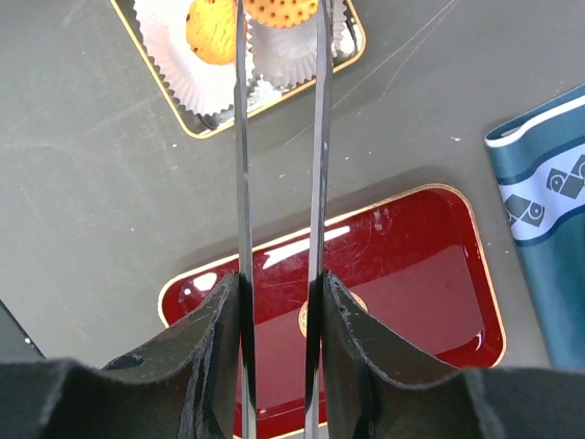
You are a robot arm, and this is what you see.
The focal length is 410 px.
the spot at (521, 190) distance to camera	274 mm
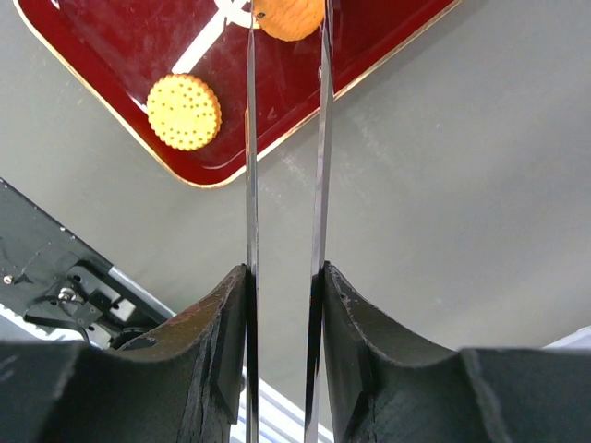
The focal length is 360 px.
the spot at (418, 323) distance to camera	325 mm
